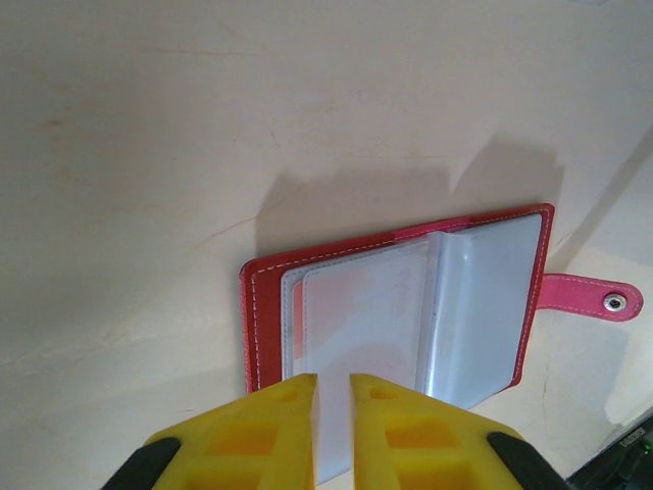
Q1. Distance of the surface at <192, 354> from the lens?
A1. 121 mm

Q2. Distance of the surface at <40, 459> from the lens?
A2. 107 mm

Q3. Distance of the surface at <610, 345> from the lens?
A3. 300 mm

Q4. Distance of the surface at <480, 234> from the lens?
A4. 161 mm

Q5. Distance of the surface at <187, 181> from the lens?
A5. 106 mm

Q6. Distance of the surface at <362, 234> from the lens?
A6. 143 mm

